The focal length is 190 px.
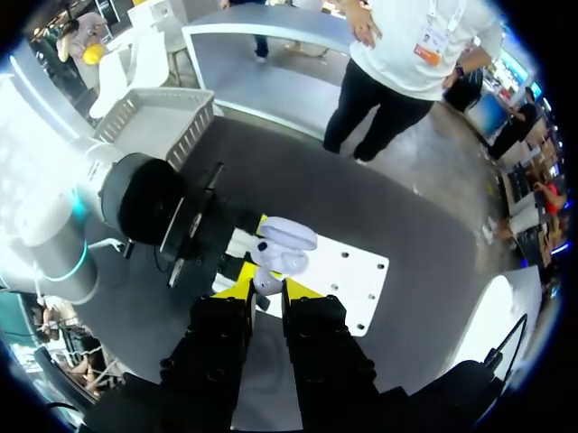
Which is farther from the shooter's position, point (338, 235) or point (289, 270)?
point (338, 235)

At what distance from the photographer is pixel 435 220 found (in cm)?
33.8

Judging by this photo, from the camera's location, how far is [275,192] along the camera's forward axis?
350mm

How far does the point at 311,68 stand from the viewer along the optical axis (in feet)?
4.874

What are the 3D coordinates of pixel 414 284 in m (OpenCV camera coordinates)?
(0.283, 0.152, 0.300)

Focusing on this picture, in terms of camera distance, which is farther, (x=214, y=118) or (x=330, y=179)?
(x=214, y=118)

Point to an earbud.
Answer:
(266, 282)

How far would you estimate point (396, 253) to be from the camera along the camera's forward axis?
32.0 centimetres

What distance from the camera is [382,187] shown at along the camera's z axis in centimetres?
35.8

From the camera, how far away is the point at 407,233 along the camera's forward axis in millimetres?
331

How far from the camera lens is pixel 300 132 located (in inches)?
50.18

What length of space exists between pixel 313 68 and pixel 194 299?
2057 mm

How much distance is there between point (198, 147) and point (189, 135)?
0.045 m

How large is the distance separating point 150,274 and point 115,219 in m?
0.268

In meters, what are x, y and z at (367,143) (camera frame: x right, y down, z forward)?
(0.494, -0.377, 0.936)

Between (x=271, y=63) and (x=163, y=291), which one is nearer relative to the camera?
(x=163, y=291)

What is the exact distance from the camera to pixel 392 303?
0.292 meters

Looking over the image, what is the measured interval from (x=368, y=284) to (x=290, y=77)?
5.417ft
